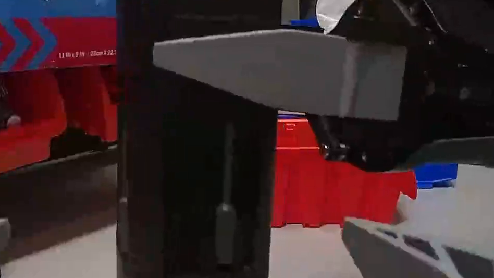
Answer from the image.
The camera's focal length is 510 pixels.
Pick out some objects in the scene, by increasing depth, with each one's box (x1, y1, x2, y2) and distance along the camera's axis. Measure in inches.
1. red plastic bin: [55, 67, 118, 142], 16.4 in
2. red plastic bin: [272, 118, 418, 227], 16.7 in

